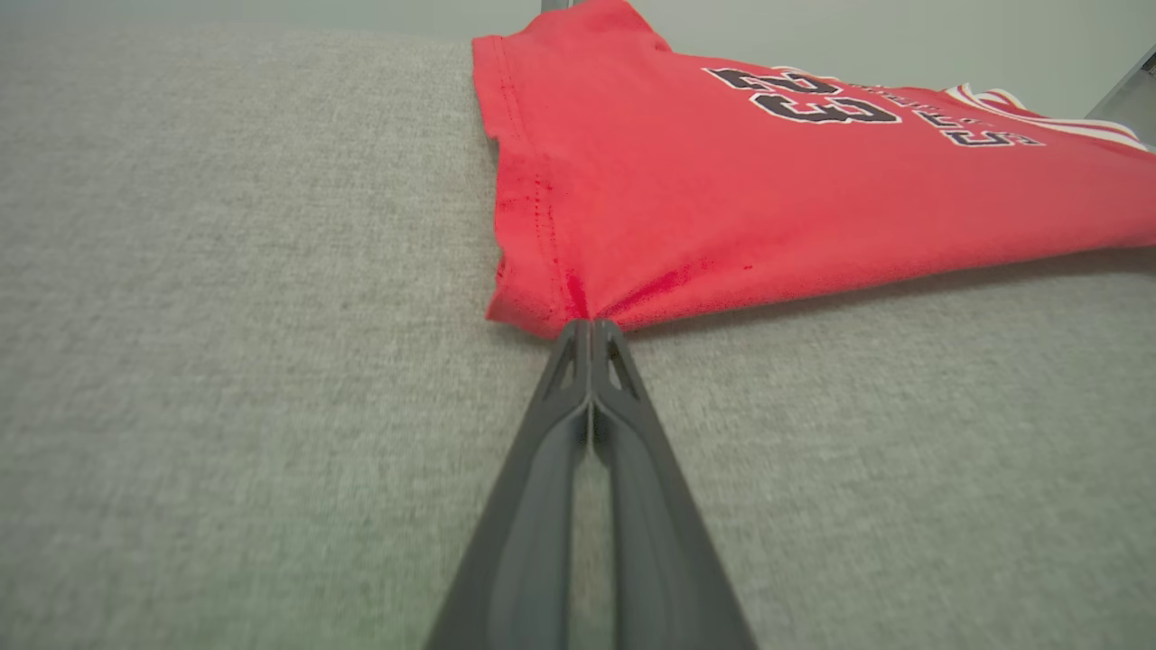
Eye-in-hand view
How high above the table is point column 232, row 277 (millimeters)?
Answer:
0
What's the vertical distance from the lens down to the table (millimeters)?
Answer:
95
